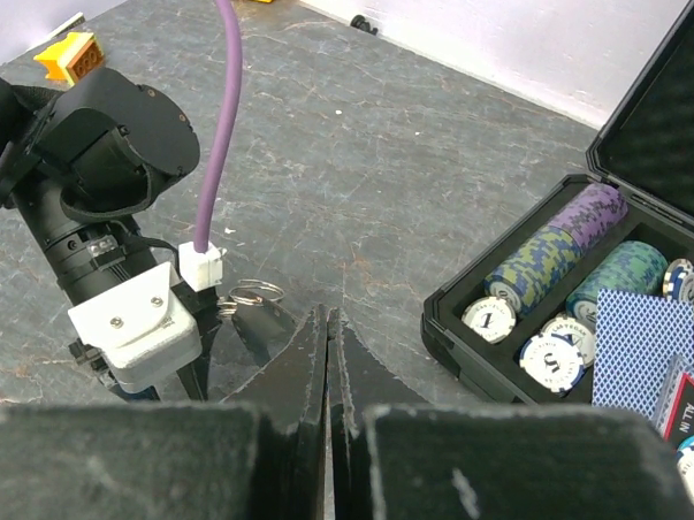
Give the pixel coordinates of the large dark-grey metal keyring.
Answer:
[268, 330]

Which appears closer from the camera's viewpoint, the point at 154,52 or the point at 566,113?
the point at 566,113

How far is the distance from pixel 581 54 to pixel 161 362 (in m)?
0.526

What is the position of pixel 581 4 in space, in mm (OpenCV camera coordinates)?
(235, -257, 501)

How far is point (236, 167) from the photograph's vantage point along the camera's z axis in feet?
1.773

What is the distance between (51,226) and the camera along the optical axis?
0.892 ft

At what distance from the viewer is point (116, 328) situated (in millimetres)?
223

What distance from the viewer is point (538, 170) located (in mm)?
511

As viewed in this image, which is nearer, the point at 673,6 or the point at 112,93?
the point at 112,93

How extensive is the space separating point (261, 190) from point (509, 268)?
0.887 ft

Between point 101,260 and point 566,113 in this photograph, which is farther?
point 566,113

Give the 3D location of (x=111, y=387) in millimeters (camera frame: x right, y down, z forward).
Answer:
(-132, 71, 272)

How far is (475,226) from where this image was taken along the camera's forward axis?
473 millimetres

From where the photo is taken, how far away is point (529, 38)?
1.841 feet

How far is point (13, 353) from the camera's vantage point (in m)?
0.421

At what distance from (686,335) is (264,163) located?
40.7cm

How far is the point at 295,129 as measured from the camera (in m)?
0.569

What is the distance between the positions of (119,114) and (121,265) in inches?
3.42
